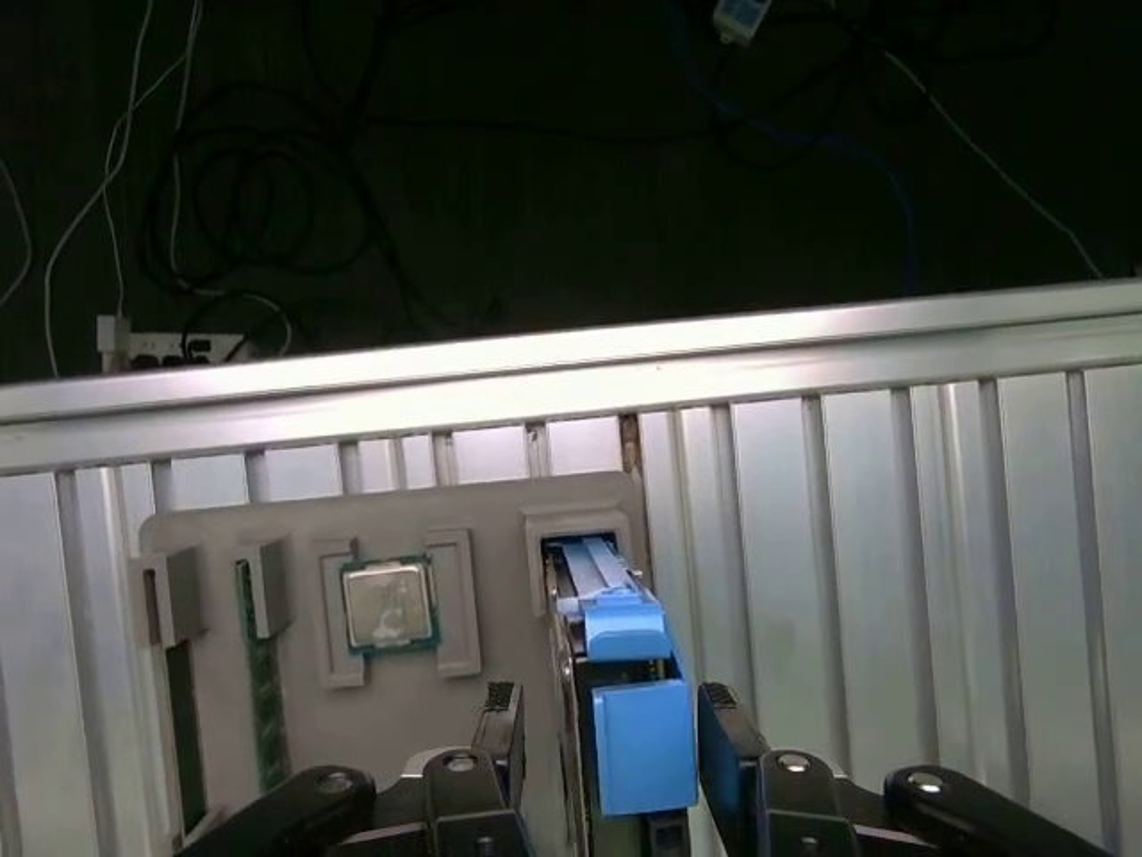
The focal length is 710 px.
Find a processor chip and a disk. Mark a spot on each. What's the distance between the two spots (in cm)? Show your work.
Processor chip: at (388, 602), depth ≈ 27.8 cm
Disk: at (625, 716), depth ≈ 14.3 cm
Gap in the image plane ≈ 8.4 cm
Depth gap = 27.8 - 14.3 = 13.5 cm
Total distance = sqrt(gap in the image plane^2 + depth gap^2) = sqrt(8.4^2 + 13.5^2) = 15.9 cm
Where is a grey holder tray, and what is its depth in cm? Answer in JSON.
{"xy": [484, 538], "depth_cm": 28.9}
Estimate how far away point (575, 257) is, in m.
1.126
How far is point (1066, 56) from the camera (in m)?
1.142
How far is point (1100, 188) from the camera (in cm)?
115.5
